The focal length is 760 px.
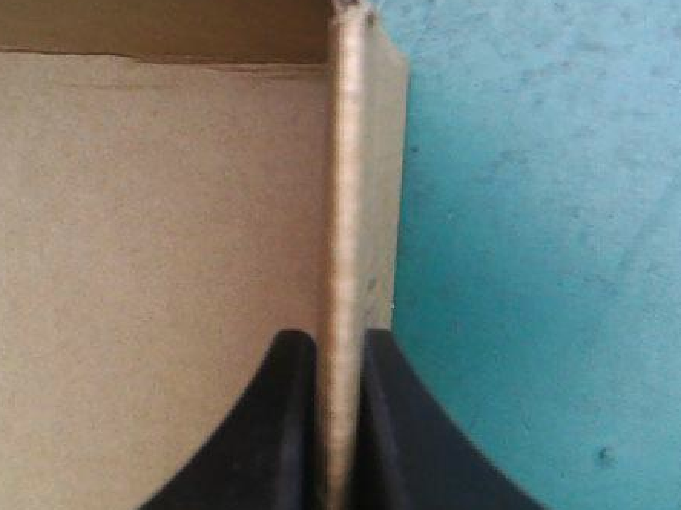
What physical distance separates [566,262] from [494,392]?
3.6 centimetres

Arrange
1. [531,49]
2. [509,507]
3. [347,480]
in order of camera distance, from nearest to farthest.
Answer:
[509,507] → [347,480] → [531,49]

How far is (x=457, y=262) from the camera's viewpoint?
0.613 ft

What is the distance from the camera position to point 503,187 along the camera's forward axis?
0.18 metres

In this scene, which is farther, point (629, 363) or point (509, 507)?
point (629, 363)

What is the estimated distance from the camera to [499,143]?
18.1 centimetres

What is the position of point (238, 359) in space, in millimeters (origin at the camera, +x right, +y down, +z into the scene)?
(-25, 25, 187)

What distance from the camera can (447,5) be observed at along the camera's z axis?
178mm

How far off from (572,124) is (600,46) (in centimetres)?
1.9

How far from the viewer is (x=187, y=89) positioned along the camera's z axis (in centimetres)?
17.6

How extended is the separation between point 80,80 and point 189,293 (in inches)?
2.29

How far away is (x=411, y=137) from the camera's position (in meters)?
0.18

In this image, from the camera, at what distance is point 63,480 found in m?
0.20

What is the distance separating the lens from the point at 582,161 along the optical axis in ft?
0.59

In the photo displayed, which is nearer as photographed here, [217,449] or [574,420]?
[217,449]

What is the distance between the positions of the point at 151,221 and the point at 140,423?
0.169 ft

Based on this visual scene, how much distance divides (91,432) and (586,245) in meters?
0.13

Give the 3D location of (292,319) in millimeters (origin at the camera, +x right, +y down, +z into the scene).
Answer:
(-12, 15, 183)

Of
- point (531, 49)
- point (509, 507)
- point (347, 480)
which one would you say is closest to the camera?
point (509, 507)

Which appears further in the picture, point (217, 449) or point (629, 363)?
point (629, 363)

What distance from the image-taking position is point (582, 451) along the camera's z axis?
0.19 metres

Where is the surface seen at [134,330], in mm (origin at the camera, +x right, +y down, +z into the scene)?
(-51, 18, 189)

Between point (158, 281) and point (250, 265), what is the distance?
0.02m
